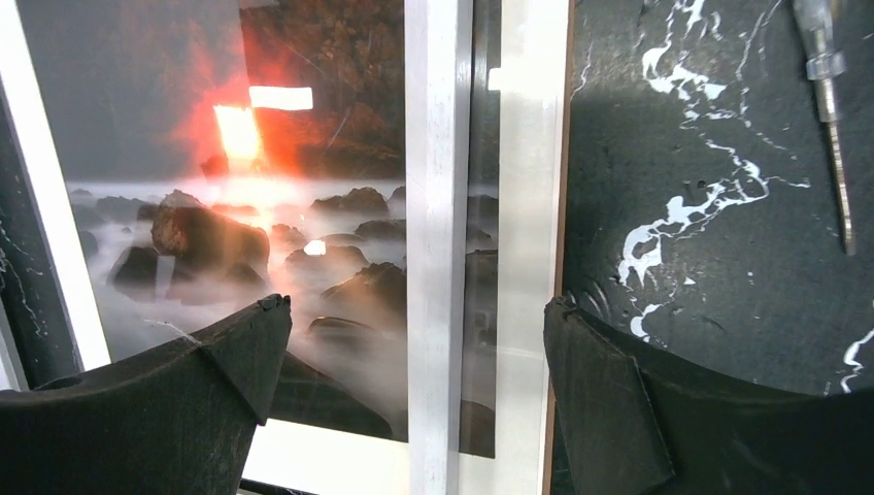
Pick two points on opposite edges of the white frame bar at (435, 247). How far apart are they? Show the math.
Real size ≈ 2.5 cm
Edges: (407, 247), (464, 247)
Size in the image = 464 − 407 = 57 px
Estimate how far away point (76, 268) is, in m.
0.28
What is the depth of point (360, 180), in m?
0.21
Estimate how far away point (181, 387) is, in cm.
8.5
